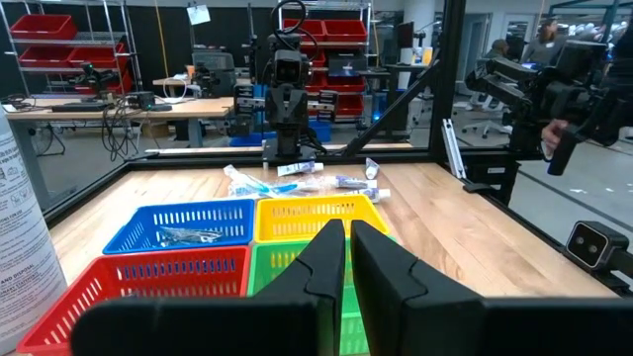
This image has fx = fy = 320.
[request] State the gripper-frame displacement from the fingertips to the green tray at 273,255. (in cm) Format: JSON Use signs: + is right and down and forward.
[reply] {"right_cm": -5.8, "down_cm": 13.1, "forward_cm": 19.1}
[request] From what the wrist cam shows, up or down to be dead-on the red tray at 199,272? Format: JSON
[reply] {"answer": "down"}
[request] how much do we shift the wrist sideways to center the fingers on the blue tray at 225,217
(in cm) Format: JSON Positive means right.
[reply] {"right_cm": -13.9}
[request] Is the red tray at 199,272 left or right of the robot hand? Format: JSON
[reply] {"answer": "left"}
